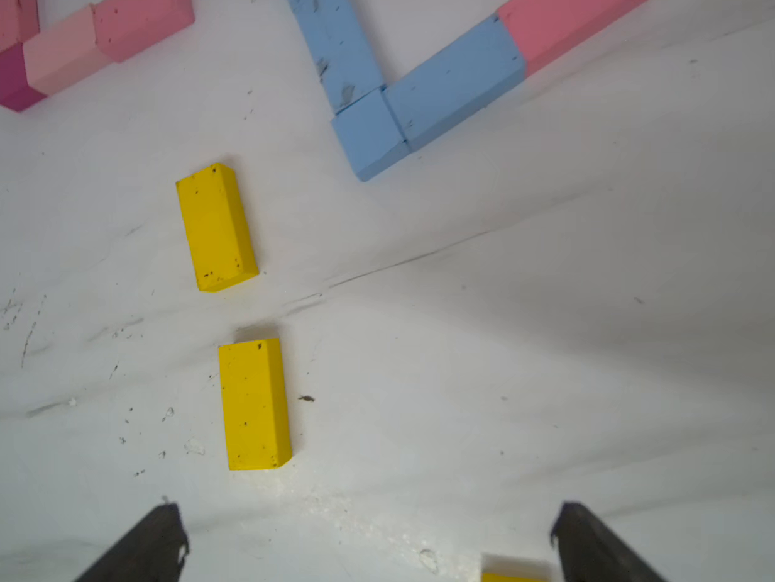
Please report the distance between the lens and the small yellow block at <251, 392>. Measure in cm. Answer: About 21.6 cm
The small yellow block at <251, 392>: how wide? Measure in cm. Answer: About 3.3 cm
